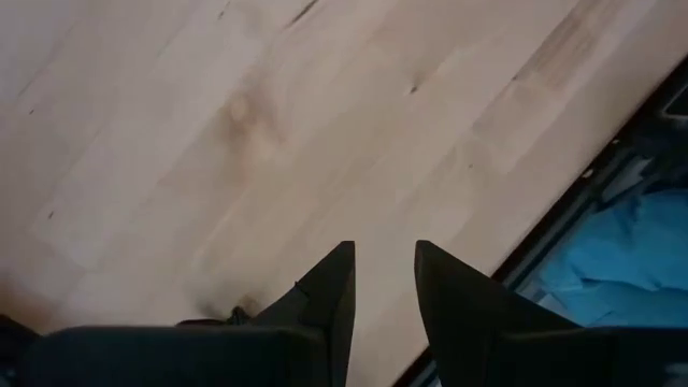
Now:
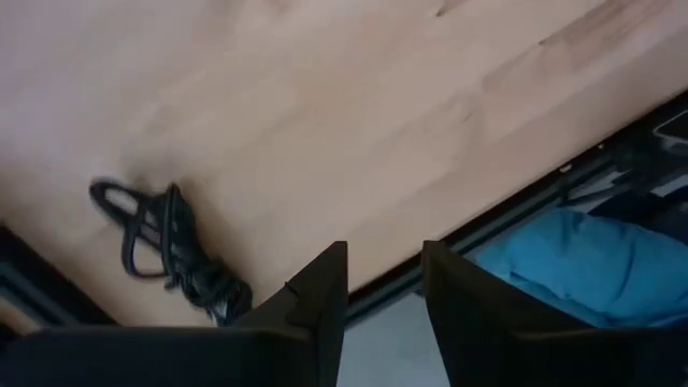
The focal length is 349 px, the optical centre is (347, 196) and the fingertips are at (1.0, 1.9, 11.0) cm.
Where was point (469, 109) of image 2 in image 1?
[470, 156]
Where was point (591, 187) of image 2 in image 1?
[622, 183]
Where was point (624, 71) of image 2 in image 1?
[605, 71]
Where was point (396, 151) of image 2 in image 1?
[416, 211]
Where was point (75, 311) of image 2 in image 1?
out of view
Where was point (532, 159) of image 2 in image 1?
[551, 176]
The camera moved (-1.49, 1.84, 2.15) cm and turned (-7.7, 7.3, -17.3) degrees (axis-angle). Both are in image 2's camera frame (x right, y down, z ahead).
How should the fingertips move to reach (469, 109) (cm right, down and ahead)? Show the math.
Match in image 1: (470, 156)
Lens distortion: small
Without the rotation = (470, 156) rotated by (7.7, -7.3, 17.3) degrees = (437, 142)
Shift in y = 142 - 109 = 33 px
Pixels from centre = 142 - 196 = -54 px
Depth = (focal length · move down - pixels from centre · move ahead) / shift = (349 · 1.84 - (-54) · 2.15) / 33 = (642.16 - (-116.1)) / 33 = 758.26 / 33 = 23.0 cm
Right of the camera = (x - centre x) · depth / focal length = (469 - 347) · 23.0 / 349 = 8.0 cm
Down from the camera = (y - centre y) · depth / focal length = (109 - 196) · 23.0 / 349 = -5.7 cm
Offset = (right, down, depth) - fingertips = (8.0, -5.7, 23.0) - (1.0, 1.9, 11.0) = (7.0, -7.6, 12.0) cm
Would the fingertips close on that exact spot? no
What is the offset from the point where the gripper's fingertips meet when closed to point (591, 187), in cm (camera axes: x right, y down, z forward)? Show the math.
Match in image 1: (622, 183)
Lens distortion: small
Without the rotation = (622, 183) rotated by (7.7, -7.3, 17.3) degrees = (555, 209)
Shift in x = 555 - 591 = -36 px
Pixels from centre = 555 - 347 = 208 px
Depth = (focal length · move right - pixels from centre · move ahead) / shift = (349 · (-1.49) - 208 · 2.15) / (-36) = (-520.01 - 447.2) / (-36) = -967.21 / (-36) = 26.9 cm
Right of the camera ≈ 19.1 cm
Down from the camera ≈ -0.7 cm
Offset = (right, down, depth) - fingertips = (19.1, -0.7, 26.9) - (1.0, 1.9, 11.0) = (18.1, -2.6, 15.9) cm
Would the fingertips close on that exact spot? no
